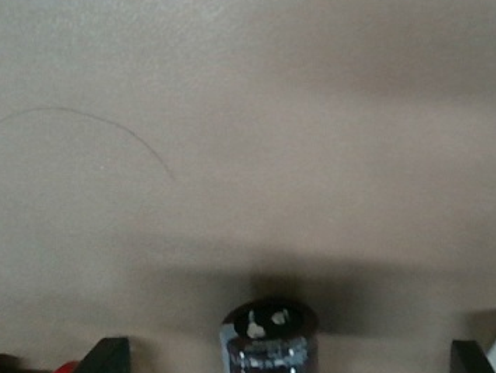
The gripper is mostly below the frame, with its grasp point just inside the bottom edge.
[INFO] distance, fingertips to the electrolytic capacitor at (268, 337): 1.4 centimeters
